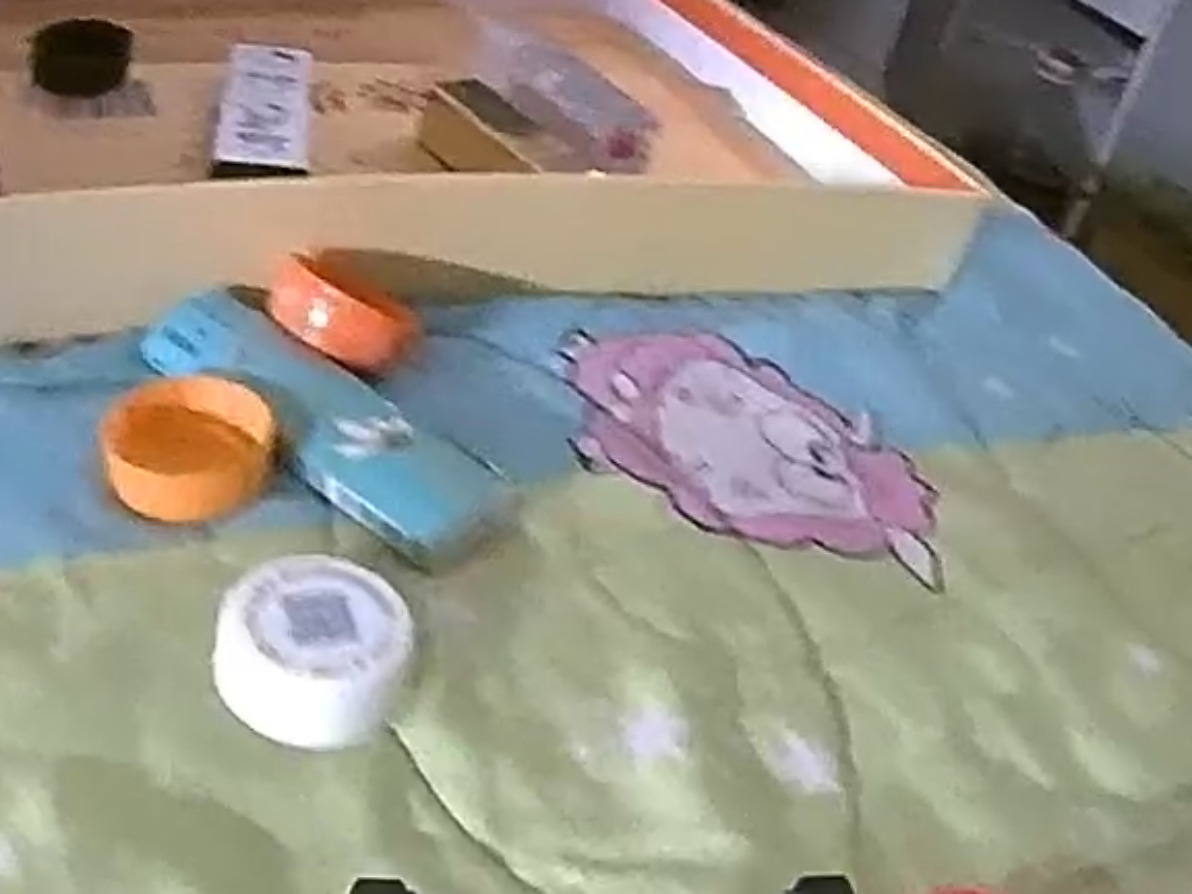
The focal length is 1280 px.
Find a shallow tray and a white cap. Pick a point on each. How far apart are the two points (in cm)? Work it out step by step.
Shallow tray: pixel (400, 239), depth ≈ 26.6 cm
White cap: pixel (317, 652), depth ≈ 18.5 cm
Offset across the image ≈ 8.5 cm
Depth offset = 26.6 - 18.5 = 8.1 cm
Total distance = √(offset across the image² + depth offset²) = √(8.5² + 8.1²) = 11.7 cm
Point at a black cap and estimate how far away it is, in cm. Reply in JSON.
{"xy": [83, 56], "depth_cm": 31.2}
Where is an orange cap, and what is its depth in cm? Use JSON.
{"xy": [193, 450], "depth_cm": 21.5}
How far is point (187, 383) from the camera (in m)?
0.225
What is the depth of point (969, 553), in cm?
26.2
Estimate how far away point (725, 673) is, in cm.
21.8
